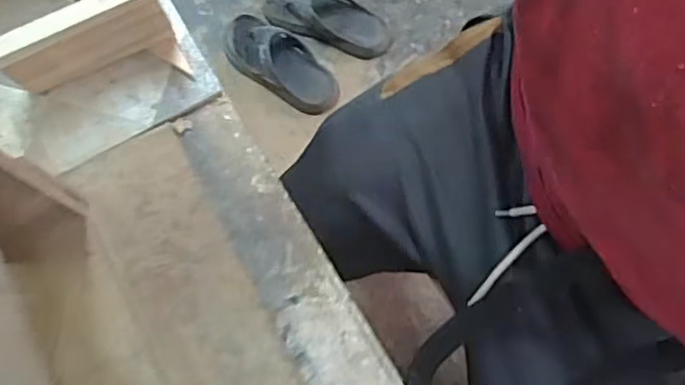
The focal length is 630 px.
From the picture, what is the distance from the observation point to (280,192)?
58.6 cm

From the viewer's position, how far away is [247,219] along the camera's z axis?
1.892ft

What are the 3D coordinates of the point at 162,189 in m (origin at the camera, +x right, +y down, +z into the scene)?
(-0.169, -0.004, 0.570)

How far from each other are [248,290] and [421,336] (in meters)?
0.687

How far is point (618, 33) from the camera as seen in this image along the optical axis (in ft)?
0.906

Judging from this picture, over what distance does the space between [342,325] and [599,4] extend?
0.356 m

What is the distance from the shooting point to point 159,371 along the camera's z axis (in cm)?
51.1

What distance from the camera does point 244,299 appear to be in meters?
0.555

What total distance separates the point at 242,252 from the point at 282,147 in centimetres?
70.1

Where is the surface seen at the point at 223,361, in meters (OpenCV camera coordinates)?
(-0.101, 0.139, 0.530)

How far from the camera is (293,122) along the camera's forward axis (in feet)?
4.141

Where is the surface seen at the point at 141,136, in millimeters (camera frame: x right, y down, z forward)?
(-194, -54, 581)

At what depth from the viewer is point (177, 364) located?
51.8 cm

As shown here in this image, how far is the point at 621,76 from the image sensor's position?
0.284m

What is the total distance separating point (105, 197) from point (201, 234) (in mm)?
94

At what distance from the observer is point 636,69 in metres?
0.268

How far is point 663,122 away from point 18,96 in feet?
1.794

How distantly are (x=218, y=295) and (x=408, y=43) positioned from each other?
92.1 cm
